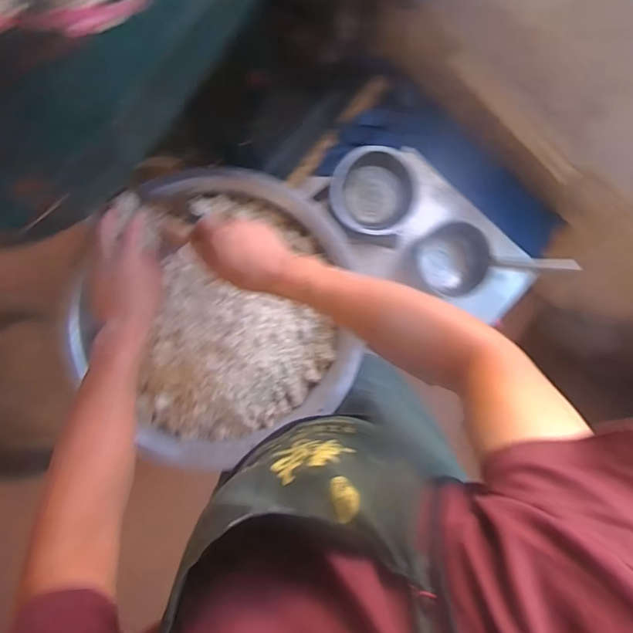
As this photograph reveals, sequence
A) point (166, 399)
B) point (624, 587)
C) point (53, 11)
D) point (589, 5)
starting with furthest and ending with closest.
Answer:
point (589, 5)
point (166, 399)
point (53, 11)
point (624, 587)

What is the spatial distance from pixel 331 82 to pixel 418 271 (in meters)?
0.421

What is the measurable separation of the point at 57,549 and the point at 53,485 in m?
0.055

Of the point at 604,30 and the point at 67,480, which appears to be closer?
the point at 67,480

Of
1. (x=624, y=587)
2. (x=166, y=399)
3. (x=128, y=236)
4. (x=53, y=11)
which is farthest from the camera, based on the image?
(x=166, y=399)

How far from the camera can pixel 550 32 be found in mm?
811

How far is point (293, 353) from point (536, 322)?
1.161 m

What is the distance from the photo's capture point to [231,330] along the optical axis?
67.5 centimetres

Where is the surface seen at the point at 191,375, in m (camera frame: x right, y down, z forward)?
(-0.190, 0.089, 0.676)

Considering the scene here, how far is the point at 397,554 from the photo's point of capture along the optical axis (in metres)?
0.273

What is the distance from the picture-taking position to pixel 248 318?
67.3 centimetres

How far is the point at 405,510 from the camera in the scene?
325 millimetres

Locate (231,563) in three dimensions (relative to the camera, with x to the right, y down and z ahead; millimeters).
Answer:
(-65, 190, 342)

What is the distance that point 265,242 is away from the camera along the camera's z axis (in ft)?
1.590

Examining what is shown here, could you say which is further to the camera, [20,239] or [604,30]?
[604,30]

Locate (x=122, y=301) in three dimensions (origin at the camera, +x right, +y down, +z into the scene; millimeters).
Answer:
(-227, -18, 523)

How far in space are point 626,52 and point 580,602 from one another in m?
0.928

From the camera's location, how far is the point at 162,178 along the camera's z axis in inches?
27.01

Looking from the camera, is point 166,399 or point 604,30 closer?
point 166,399

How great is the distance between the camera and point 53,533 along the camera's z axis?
40.1 cm

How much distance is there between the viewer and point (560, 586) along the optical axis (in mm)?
213

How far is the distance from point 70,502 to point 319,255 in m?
0.472

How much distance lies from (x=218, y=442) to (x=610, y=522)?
57.6cm
